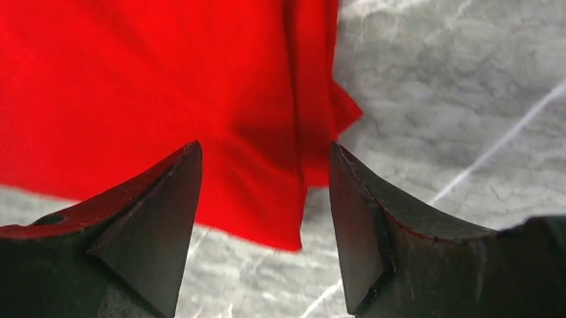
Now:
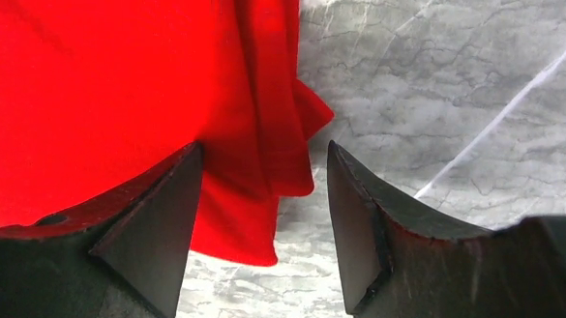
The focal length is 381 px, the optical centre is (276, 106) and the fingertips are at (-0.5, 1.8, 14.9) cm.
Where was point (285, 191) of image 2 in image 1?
[315, 183]
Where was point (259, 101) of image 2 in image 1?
[296, 98]
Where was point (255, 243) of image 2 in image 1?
[284, 231]
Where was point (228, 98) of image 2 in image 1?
[271, 95]
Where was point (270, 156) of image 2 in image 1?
[304, 149]
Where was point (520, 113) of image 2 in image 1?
[537, 124]
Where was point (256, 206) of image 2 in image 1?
[287, 195]
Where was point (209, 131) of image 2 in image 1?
[251, 124]
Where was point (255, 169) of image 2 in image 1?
[289, 160]
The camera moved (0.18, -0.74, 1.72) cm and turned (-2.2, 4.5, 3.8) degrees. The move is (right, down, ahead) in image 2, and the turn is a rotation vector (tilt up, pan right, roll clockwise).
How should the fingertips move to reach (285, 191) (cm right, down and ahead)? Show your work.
Same point in image 1: (315, 183)
Lens distortion: small
Without the rotation = (315, 183) rotated by (2.2, -4.5, -3.8) degrees = (289, 166)
Parallax in y = 166 − 191 = -25 px
Pixels from centre = 166 − 106 = 60 px
Depth = (focal length × move down − pixels from centre × move ahead) ÷ parallax = (381 × (-0.74) − 60 × 1.72) ÷ (-25) = (-281.94 − 103.2) ÷ (-25) = -385.14 ÷ (-25) = 15.4 cm
Right of the camera = (x − centre x) × depth ÷ focal length = (285 − 276) × 15.4 ÷ 381 = 0.4 cm
Down from the camera = (y − centre y) × depth ÷ focal length = (191 − 106) × 15.4 ÷ 381 = 3.4 cm
From the fingertips = (right, down, depth) − fingertips = (0.4, 3.4, 15.4) − (-0.5, 1.8, 14.9) = (0.9, 1.6, 0.5) cm
Would closing now pinch that exact spot? maybe
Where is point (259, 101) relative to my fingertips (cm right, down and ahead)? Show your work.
Same point in image 1: (296, 98)
Lens distortion: small
Without the rotation = (296, 98) rotated by (2.2, -4.5, -3.8) degrees = (265, 83)
Parallax in y = 83 − 101 = -18 px
Pixels from centre = 83 − 106 = -23 px
Depth = (focal length × move down − pixels from centre × move ahead) ÷ parallax = (381 × (-0.74) − (-23) × 1.72) ÷ (-18) = (-281.94 − (-39.56)) ÷ (-18) = -242.38 ÷ (-18) = 13.5 cm
Right of the camera = (x − centre x) × depth ÷ focal length = (259 − 276) × 13.5 ÷ 381 = -0.6 cm
Down from the camera = (y − centre y) × depth ÷ focal length = (101 − 106) × 13.5 ÷ 381 = -0.2 cm
From the fingertips = (right, down, depth) − fingertips = (-0.6, -0.2, 13.5) − (-0.5, 1.8, 14.9) = (-0.1, -2.0, -1.4) cm
Would closing now pinch that exact spot? no
